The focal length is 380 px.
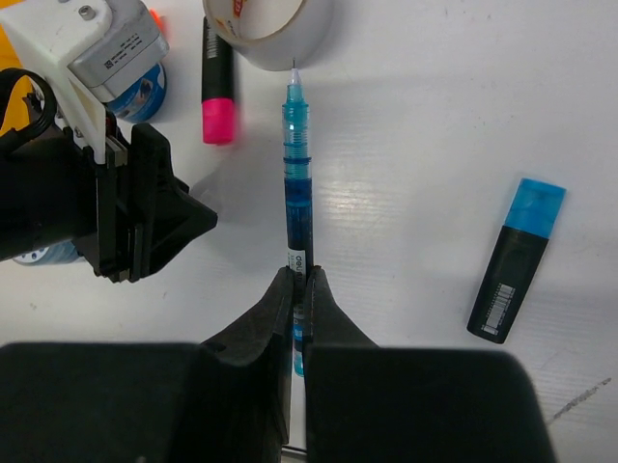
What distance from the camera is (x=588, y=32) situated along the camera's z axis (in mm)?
234

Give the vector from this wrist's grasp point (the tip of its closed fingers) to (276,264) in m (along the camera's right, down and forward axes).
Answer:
(-0.026, 0.009, 0.149)

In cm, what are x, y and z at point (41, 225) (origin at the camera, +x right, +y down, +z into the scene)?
(-13.4, -0.2, 18.1)

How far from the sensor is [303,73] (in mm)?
291

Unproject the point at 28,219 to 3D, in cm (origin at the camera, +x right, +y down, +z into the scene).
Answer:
(-13.6, -0.4, 17.6)

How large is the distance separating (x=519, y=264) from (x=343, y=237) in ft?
0.385

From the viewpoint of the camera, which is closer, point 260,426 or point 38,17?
point 260,426

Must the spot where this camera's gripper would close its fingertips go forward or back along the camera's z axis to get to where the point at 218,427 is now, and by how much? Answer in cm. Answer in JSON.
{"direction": "back", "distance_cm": 10.6}

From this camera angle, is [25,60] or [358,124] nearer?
[25,60]

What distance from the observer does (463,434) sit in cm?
3.0

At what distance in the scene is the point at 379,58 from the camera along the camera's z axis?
0.274 metres

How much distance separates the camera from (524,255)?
0.761 ft

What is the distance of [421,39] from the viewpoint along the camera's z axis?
26.4cm

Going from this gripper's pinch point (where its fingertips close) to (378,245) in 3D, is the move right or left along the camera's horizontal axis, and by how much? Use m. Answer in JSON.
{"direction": "right", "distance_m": 0.049}

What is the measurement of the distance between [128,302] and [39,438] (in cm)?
35.1

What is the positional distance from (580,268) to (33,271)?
1.563 feet

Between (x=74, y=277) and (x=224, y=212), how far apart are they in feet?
0.580

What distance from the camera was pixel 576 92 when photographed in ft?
0.773

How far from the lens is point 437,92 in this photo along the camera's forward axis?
0.261 m

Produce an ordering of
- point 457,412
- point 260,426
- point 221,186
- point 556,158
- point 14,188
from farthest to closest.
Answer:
point 221,186 > point 556,158 > point 14,188 > point 260,426 > point 457,412

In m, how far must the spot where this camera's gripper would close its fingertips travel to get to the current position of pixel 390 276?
0.136

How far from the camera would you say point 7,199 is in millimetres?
169

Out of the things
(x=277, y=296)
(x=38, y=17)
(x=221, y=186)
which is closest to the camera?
(x=277, y=296)

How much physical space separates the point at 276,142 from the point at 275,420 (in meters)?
0.254

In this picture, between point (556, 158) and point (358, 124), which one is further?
point (358, 124)

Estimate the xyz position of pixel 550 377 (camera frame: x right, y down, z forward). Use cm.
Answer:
(14.9, 9.5, 24.0)

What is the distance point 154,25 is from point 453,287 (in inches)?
9.01
